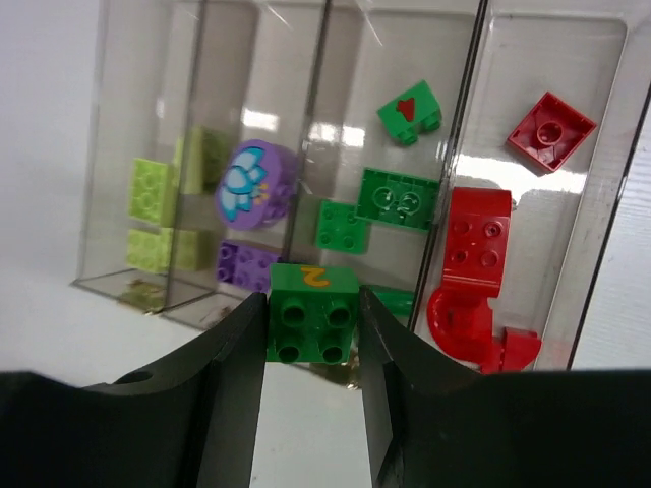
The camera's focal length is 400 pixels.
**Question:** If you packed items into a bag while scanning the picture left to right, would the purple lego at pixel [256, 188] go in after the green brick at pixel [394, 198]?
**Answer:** no

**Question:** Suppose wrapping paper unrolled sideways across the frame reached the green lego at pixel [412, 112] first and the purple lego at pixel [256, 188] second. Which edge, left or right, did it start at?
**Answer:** right

